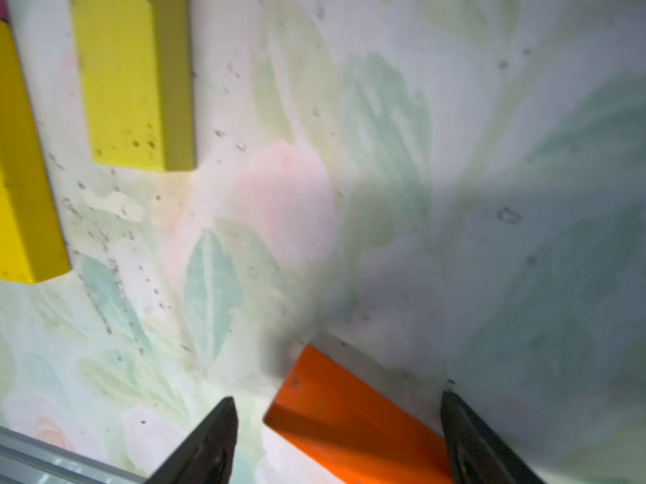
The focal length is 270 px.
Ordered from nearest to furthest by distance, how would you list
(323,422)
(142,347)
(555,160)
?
(555,160) → (323,422) → (142,347)

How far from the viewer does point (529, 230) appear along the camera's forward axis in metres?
0.074

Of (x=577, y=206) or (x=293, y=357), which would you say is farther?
(x=293, y=357)

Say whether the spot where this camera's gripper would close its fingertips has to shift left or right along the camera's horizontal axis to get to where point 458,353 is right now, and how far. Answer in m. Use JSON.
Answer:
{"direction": "right", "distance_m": 0.042}

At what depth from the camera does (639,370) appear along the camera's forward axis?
0.074 meters

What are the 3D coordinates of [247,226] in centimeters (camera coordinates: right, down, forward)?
(-2.7, -0.5, 9.7)

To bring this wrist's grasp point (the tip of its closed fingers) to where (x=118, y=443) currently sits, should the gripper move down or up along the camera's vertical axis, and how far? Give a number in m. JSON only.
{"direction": "down", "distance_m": 0.052}

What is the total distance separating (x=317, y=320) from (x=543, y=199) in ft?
0.250

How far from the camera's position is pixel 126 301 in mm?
123

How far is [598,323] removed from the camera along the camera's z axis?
7.4 cm

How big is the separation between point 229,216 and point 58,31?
0.083 metres

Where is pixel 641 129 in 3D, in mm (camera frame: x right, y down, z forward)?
(75, -25, 63)

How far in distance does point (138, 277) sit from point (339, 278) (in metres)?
0.088

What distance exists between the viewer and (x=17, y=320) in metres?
0.148

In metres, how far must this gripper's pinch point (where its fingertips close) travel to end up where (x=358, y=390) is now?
0.011

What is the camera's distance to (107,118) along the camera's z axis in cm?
8.7

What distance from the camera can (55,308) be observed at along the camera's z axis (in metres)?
0.137

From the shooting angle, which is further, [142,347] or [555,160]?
[142,347]

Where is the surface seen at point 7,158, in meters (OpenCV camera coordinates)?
(-0.117, -0.029, 0.105)

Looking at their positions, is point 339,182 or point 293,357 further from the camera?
point 293,357

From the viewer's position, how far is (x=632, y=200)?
0.066 metres

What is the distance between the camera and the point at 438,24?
6.9cm

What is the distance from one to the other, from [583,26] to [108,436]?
249mm

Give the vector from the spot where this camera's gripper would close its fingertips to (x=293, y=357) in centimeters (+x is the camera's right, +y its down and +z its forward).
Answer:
(-1.4, -1.1, 1.2)

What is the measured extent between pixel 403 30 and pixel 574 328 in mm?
91

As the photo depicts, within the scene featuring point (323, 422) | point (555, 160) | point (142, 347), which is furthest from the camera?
point (142, 347)

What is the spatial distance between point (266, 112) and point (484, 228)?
0.238ft
